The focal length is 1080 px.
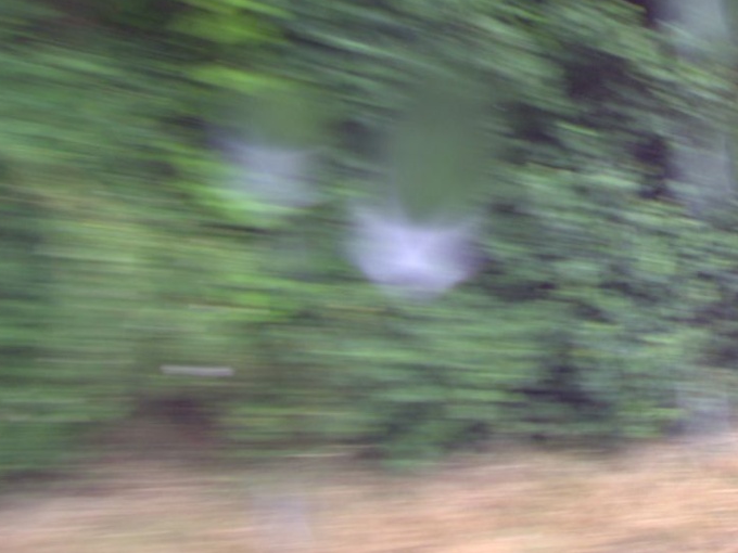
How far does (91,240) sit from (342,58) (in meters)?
1.47

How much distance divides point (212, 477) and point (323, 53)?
79.2 inches

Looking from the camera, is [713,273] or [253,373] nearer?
[253,373]

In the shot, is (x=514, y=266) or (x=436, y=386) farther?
(x=514, y=266)

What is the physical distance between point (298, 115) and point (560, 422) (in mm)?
2366

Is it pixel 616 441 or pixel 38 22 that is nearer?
pixel 38 22

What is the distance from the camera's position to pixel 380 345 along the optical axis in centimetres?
562

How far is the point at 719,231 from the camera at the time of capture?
22.9ft

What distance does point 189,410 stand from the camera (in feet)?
18.2

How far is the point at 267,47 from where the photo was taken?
5231 millimetres

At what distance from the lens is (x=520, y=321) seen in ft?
19.5

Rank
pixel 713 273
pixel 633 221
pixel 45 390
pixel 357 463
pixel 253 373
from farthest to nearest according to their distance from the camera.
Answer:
pixel 713 273 → pixel 633 221 → pixel 357 463 → pixel 253 373 → pixel 45 390

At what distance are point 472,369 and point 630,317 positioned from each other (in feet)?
4.03

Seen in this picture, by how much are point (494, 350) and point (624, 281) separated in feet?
4.26

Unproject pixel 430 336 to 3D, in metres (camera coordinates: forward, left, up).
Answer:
(5.59, -0.33, -0.30)

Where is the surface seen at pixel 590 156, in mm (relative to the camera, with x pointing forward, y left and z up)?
(6445, -1347, 703)

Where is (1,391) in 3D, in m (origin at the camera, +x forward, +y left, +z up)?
(4.72, 1.49, -0.46)

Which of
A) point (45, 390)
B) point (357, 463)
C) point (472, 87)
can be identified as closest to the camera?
point (45, 390)

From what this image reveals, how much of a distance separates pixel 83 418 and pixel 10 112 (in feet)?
4.40

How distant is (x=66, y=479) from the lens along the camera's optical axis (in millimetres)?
4959

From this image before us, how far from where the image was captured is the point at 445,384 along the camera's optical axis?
564 cm

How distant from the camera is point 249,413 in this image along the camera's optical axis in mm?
5198

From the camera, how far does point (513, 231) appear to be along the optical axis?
6216mm
